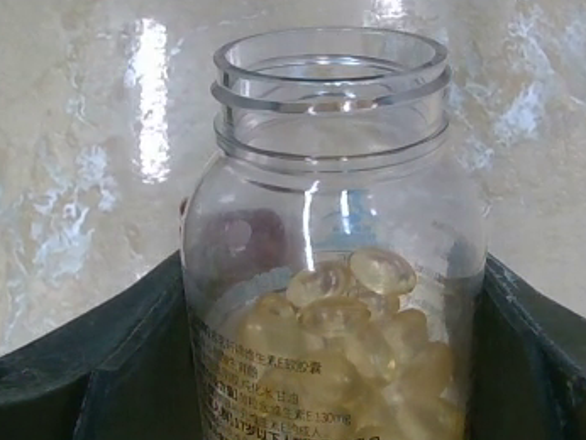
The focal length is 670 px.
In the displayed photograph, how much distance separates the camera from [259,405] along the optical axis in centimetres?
10.3

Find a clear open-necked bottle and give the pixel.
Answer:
(331, 317)

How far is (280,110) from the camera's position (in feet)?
0.280

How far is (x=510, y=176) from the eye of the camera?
11.02 inches

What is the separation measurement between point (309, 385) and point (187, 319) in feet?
0.087

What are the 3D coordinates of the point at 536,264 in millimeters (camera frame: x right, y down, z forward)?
(102, 19, 274)

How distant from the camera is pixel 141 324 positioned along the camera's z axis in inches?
3.82

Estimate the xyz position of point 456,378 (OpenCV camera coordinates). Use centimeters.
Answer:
(2.7, 2.6, 11.0)

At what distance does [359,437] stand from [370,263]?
0.029m

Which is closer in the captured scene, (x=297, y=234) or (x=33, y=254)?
(x=297, y=234)

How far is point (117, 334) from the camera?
9.3 centimetres

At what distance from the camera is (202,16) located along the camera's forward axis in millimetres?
299

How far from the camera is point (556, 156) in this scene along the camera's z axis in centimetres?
28.0

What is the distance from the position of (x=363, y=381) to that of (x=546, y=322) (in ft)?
0.092

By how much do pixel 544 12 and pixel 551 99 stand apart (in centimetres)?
4.2

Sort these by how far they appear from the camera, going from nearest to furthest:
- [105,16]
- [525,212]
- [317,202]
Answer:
[317,202] < [525,212] < [105,16]

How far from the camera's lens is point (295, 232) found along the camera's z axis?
0.091m
